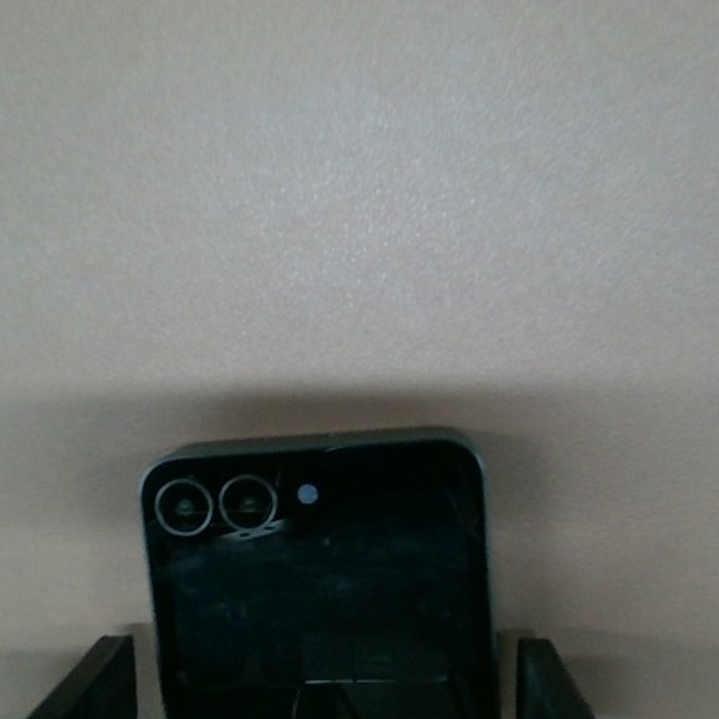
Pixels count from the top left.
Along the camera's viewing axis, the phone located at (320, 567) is one hundred twenty-eight millimetres out.
